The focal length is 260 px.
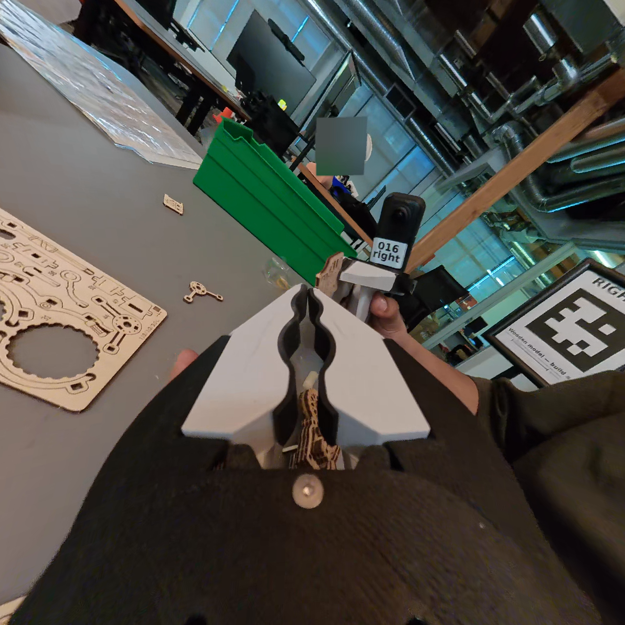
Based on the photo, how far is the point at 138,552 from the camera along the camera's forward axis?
0.043 meters

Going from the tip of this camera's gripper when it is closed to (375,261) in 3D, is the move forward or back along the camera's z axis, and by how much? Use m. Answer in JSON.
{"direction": "forward", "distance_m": 0.168}

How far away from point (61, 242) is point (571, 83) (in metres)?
3.328

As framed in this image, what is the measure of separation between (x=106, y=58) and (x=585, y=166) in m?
3.364

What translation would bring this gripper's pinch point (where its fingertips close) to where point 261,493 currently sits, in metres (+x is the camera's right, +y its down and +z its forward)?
(-0.010, 0.049, -0.103)

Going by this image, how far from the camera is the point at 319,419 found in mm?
82

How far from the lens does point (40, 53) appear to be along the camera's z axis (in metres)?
0.322

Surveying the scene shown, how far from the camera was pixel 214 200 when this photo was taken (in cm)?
41.5

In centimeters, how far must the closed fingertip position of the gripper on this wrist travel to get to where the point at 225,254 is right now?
21.7

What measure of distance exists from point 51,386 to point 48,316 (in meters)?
0.042

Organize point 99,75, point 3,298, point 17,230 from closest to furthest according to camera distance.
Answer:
point 3,298
point 17,230
point 99,75

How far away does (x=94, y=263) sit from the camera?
18.2cm

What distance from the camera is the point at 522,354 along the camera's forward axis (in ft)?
2.228

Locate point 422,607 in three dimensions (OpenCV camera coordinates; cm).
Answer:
(1.6, 4.3, 3.8)

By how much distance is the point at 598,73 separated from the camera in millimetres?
2078

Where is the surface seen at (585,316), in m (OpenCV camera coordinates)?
(0.656, 0.010, 0.630)

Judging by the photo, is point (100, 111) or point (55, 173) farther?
point (100, 111)

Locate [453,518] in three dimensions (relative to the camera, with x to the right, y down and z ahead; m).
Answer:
(0.025, 0.037, 0.047)

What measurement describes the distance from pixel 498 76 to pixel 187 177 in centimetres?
482.7

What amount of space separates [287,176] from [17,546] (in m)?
0.607

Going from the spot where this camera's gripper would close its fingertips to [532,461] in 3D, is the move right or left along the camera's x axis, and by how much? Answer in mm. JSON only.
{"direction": "right", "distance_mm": 228}

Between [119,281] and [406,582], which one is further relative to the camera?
[119,281]

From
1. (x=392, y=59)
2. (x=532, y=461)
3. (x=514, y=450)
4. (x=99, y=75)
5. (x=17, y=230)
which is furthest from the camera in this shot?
(x=392, y=59)

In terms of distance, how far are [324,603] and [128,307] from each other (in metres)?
0.192

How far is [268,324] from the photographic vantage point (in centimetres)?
10.2

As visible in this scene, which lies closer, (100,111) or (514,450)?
(514,450)

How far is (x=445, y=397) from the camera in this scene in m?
0.074
